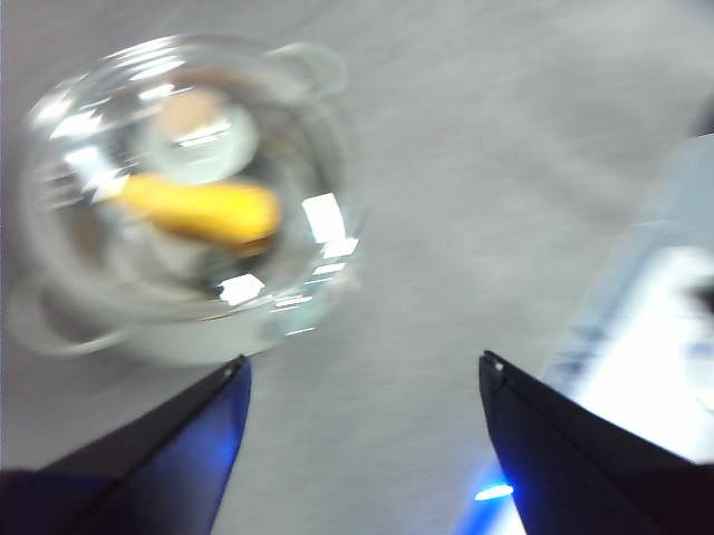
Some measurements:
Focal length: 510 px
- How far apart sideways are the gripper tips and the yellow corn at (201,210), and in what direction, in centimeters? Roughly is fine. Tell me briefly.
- Maybe 11 cm left.
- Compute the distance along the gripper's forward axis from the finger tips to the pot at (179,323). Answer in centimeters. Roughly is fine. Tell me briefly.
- About 19 cm, forward only.
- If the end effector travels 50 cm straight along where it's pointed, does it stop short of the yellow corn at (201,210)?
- nope
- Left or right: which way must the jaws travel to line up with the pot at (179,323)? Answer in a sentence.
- I'm going with left.
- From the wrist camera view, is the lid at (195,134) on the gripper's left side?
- yep
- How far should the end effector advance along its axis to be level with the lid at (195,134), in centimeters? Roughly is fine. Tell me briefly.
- Roughly 23 cm.
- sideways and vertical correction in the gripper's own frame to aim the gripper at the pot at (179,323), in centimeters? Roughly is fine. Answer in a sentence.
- Go 12 cm left and 8 cm down.
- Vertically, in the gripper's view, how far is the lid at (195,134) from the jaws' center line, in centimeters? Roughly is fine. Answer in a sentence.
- The lid at (195,134) is 4 cm up.
